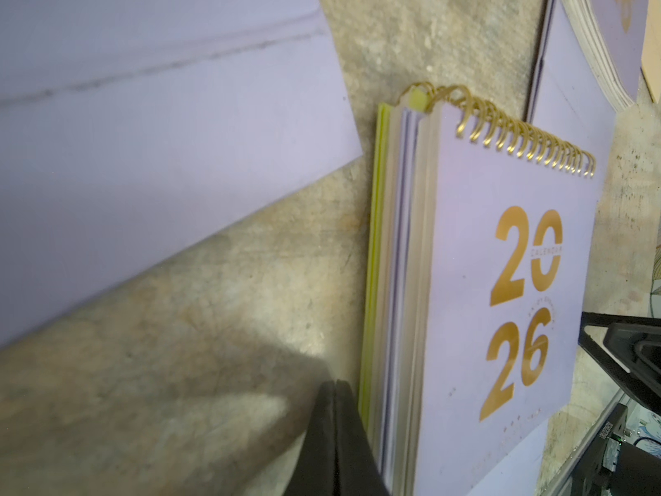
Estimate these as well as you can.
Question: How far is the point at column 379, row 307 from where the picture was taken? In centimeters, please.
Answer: Looks like 9.3cm.

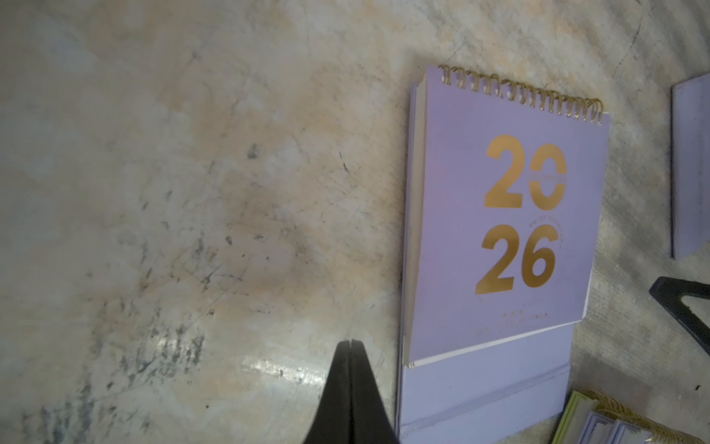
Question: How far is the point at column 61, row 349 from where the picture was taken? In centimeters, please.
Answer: Looks like 9.0cm.

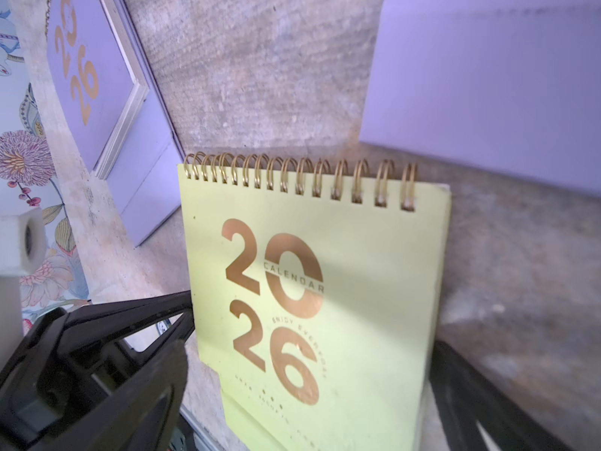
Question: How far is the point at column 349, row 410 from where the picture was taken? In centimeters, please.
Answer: Looks like 10.4cm.

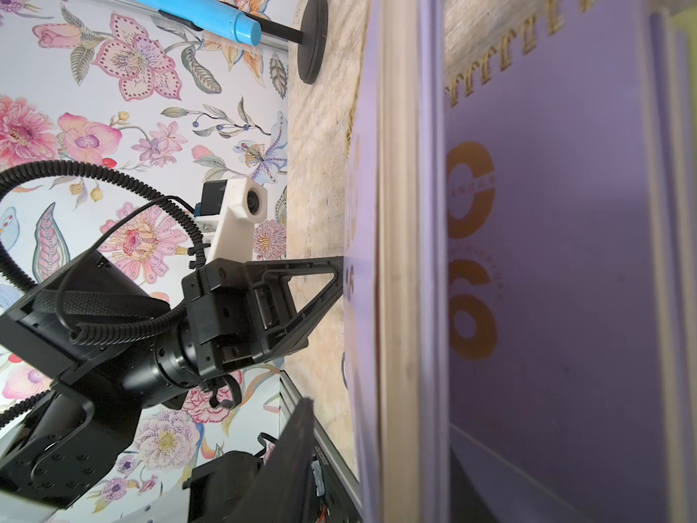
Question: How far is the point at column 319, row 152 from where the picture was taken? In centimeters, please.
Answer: Looks like 43.4cm.

